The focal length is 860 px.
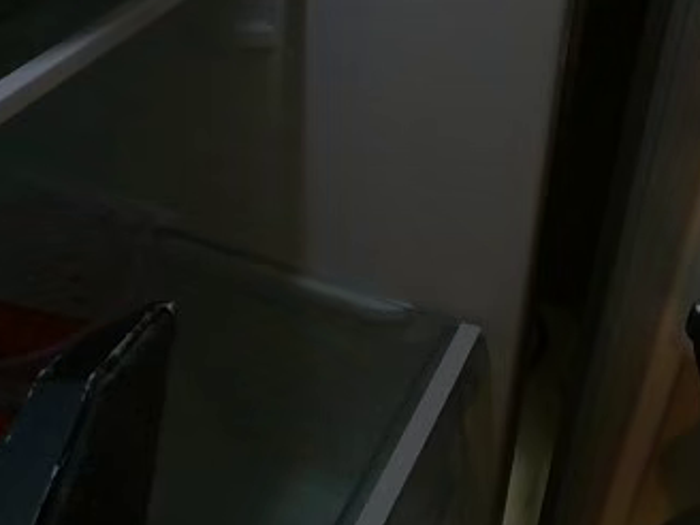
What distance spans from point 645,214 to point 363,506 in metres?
0.189

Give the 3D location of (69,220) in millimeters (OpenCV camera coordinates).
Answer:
(-164, -25, 501)

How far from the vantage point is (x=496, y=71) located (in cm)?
38.6

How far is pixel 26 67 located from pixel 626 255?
11.41 inches

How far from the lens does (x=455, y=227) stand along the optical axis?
1.480 feet

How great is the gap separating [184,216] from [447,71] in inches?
7.29

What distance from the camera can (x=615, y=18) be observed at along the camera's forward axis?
1.227ft

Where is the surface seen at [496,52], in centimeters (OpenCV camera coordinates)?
(6.6, -9.4, 37.9)

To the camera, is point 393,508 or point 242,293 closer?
point 393,508

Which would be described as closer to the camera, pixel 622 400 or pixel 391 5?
pixel 391 5

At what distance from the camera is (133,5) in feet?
0.956

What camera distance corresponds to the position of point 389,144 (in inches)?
16.89

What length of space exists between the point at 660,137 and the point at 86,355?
1.101 feet

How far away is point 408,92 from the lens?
1.336ft

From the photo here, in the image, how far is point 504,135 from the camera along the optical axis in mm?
406

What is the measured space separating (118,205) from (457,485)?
0.272m

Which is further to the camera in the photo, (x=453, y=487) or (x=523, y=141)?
(x=453, y=487)

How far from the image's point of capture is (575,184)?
0.437 m

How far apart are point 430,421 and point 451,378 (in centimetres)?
3.4

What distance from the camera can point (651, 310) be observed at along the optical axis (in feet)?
1.424

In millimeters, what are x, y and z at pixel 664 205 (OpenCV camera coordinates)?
(146, -26, 393)
